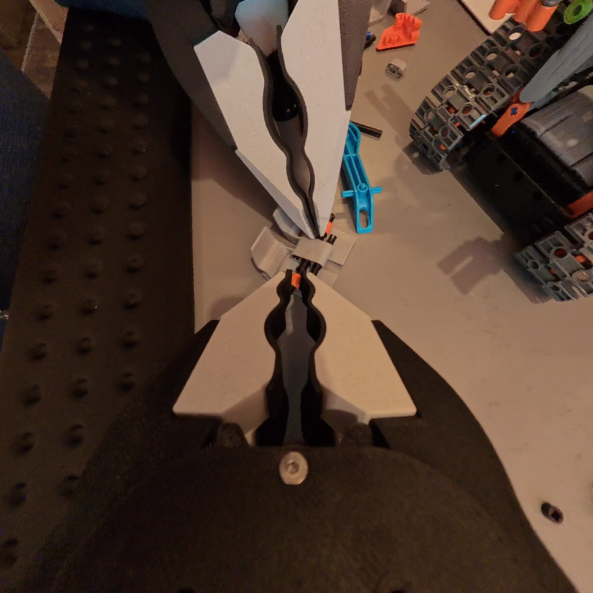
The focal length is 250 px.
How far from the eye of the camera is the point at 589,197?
0.135 m

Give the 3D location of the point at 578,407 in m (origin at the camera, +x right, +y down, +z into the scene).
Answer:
(0.163, 0.064, 0.144)

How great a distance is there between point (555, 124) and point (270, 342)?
0.206 meters

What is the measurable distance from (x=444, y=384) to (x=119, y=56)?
1.000ft

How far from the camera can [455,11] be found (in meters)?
0.246

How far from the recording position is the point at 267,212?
0.591 ft

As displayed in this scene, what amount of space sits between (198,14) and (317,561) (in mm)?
175

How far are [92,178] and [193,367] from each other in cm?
16.6

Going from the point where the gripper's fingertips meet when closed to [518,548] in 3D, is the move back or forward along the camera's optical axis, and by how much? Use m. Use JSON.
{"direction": "back", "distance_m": 0.109}

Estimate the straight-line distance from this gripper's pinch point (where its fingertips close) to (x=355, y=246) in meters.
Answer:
0.050

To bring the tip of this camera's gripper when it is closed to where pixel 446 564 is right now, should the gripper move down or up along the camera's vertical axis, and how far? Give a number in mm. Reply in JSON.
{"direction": "down", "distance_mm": 56}

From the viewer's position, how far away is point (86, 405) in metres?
0.125

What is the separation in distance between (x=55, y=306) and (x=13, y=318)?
0.073ft

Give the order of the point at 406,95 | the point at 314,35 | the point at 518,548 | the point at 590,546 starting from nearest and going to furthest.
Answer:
the point at 518,548 < the point at 314,35 < the point at 590,546 < the point at 406,95

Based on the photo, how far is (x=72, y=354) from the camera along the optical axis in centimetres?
13.1

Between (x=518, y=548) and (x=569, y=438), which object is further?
(x=569, y=438)

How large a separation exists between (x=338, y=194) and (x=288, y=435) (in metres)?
0.165

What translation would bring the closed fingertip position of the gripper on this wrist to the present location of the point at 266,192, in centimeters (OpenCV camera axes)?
(-2.3, -6.3, 3.3)

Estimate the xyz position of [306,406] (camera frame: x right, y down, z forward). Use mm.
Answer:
(6, 63, 143)

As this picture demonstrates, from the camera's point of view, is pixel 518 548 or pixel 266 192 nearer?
pixel 518 548

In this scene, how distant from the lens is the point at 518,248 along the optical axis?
17.3 cm

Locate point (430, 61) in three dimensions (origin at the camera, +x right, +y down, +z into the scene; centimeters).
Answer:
(12.2, -21.3, 22.6)

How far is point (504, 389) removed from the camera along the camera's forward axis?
0.147 m

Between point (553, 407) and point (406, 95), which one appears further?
point (406, 95)

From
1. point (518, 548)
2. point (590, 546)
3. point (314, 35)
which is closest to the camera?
point (518, 548)

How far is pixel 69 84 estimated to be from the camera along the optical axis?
185mm

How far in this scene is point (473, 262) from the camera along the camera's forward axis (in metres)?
0.170
